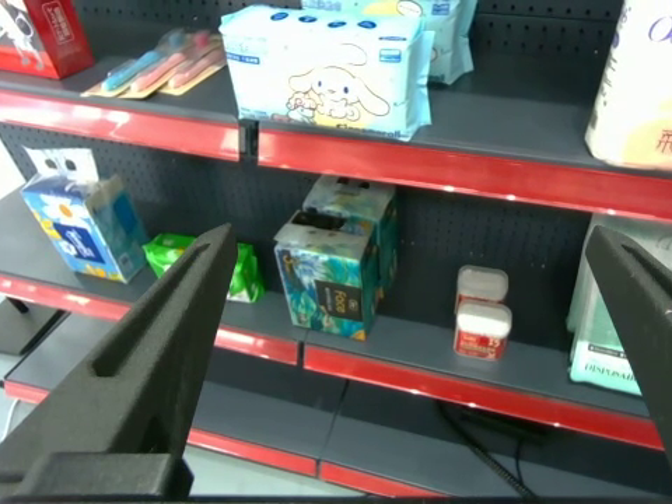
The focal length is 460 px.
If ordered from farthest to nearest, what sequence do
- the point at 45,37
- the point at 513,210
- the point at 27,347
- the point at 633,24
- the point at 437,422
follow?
the point at 27,347 > the point at 437,422 > the point at 513,210 > the point at 45,37 > the point at 633,24

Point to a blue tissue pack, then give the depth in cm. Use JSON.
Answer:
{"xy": [328, 67], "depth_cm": 44.7}

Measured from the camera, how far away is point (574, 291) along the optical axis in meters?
0.734

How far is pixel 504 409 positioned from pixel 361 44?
566 mm

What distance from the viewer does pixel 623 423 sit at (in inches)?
25.07

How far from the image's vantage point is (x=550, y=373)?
696 millimetres

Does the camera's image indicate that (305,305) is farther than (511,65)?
Yes

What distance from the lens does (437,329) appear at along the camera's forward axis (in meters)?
0.772

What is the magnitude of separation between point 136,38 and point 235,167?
267mm

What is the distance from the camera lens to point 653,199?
1.345 feet

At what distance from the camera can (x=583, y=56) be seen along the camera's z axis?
1.985ft

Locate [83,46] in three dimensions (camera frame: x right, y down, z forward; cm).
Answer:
(-33.8, -27.6, 65.2)

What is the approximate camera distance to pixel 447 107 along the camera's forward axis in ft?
1.724

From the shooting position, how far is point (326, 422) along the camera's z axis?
1022 millimetres

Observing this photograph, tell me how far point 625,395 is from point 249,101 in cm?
67.4

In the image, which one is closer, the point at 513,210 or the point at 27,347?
the point at 513,210

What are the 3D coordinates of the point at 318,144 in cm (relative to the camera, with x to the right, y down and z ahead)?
(-1.8, -11.5, 49.8)

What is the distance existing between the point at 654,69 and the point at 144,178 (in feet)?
3.074
